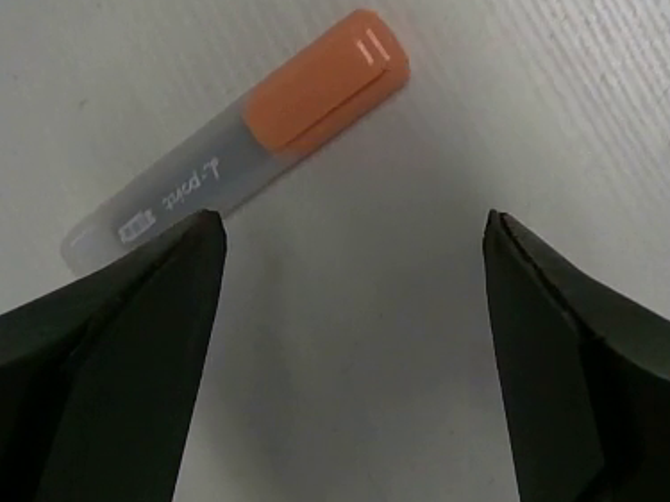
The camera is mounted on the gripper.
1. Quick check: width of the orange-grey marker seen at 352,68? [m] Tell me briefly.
The physical width of the orange-grey marker seen at 352,68 comes out to 0.024 m.
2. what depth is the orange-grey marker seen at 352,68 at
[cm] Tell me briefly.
In camera coordinates, the orange-grey marker seen at 352,68 has a depth of 18.5 cm.
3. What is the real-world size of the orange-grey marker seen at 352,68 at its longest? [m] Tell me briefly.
The longest visible dimension of the orange-grey marker seen at 352,68 is 0.116 m.
